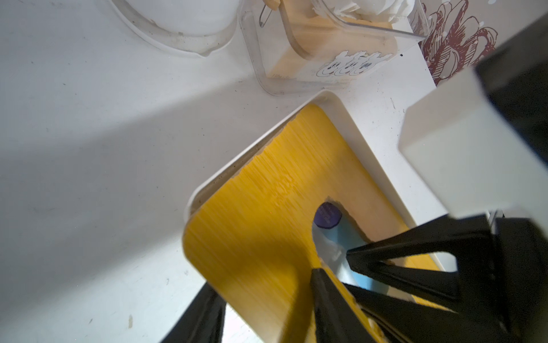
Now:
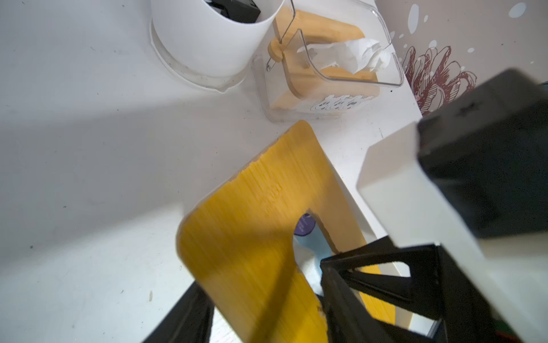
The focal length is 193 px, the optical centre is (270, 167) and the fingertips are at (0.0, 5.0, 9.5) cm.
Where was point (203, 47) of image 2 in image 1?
out of view
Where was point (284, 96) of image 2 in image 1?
[284, 58]
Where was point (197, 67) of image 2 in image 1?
[170, 23]
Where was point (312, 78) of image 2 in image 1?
[319, 30]
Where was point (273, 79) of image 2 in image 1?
[268, 41]
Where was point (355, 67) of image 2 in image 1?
[380, 5]
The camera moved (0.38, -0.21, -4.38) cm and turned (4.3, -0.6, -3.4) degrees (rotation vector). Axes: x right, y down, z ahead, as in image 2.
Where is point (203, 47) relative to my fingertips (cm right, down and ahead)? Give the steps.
Same point in image 1: out of view, so can't triangulate
Estimated depth ~ 17.8 cm
Right of the camera ~ -6.2 cm
Down from the camera ~ -10.4 cm
Offset = (right, down, depth) - fingertips = (-6.2, -10.4, 17.8) - (0.0, 5.0, 9.5) = (-6.2, -15.4, 8.3) cm
If I closed now, would that point be between the fingertips? no
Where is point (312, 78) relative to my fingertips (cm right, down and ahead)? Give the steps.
Same point in image 1: (319, 30)
Lens distortion: small
Corrected for the turn = (319, 30) rotated by (-4.3, 0.6, 3.4) degrees = (326, 53)
Parallax in y = 53 - 78 = -25 px
Pixels from centre = 53 - 167 = -114 px
Depth = (focal length * move down - pixels from centre * move ahead) / parallax = (193 * (-0.21) - (-114) * (-4.38)) / (-25) = (-40.53 - 499.32) / (-25) = -539.85 / (-25) = 21.6 cm
Right of the camera ~ 4.7 cm
Down from the camera ~ -9.4 cm
Offset = (right, down, depth) - fingertips = (4.7, -9.4, 21.6) - (0.0, 5.0, 9.5) = (4.7, -14.4, 12.1) cm
If I closed now, would that point be between the fingertips? no
